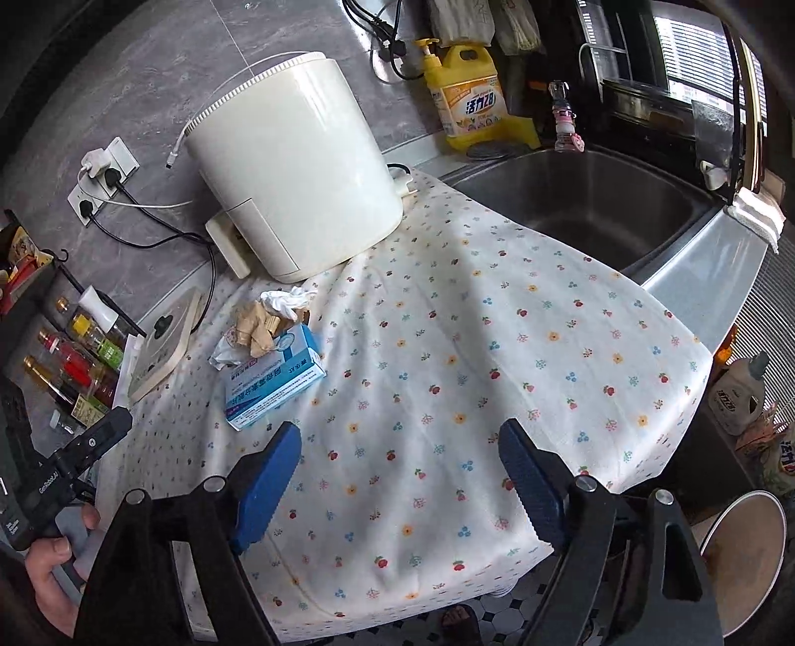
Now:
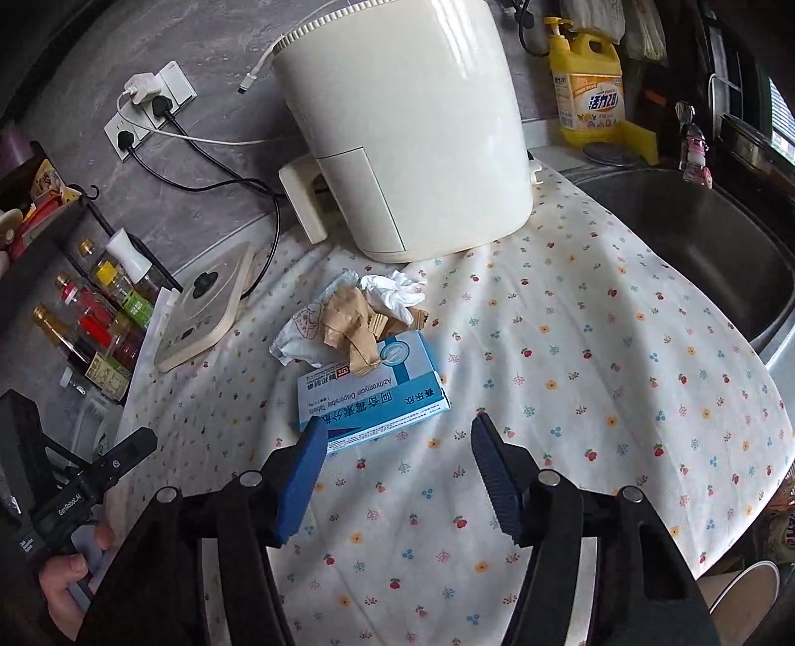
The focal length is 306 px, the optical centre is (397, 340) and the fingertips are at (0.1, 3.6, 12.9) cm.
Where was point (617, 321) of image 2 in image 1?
[457, 282]
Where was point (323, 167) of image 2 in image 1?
[232, 217]
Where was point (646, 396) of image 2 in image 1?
[480, 333]
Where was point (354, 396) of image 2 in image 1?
[258, 376]
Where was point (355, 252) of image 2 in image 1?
[269, 279]
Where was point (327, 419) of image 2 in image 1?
[242, 395]
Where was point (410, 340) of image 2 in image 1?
[295, 331]
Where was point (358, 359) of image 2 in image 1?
[257, 348]
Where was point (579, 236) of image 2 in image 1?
[436, 226]
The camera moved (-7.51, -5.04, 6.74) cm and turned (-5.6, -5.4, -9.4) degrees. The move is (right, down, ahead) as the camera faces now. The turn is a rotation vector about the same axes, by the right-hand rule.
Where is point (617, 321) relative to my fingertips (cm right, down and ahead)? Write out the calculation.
Match in image 1: (457, 282)
Lens distortion: too large to triangulate
Depth by eye ~ 18.1 cm
Right of the camera ~ 16.0 cm
Down from the camera ~ -1.4 cm
From the fingertips = (right, down, depth) - fingertips = (16.0, -1.4, 18.1) - (0.1, 3.6, 12.9) = (15.9, -5.0, 5.2) cm
Would the fingertips close on that exact spot? no
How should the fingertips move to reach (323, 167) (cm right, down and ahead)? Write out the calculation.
Match in image 1: (232, 217)
Lens distortion: too large to triangulate
Depth by eye ~ 23.5 cm
Right of the camera ~ -6.6 cm
Down from the camera ~ -15.5 cm
From the fingertips = (right, down, depth) - fingertips = (-6.6, -15.5, 23.5) - (0.1, 3.6, 12.9) = (-6.7, -19.1, 10.6) cm
Would the fingertips close on that exact spot? no
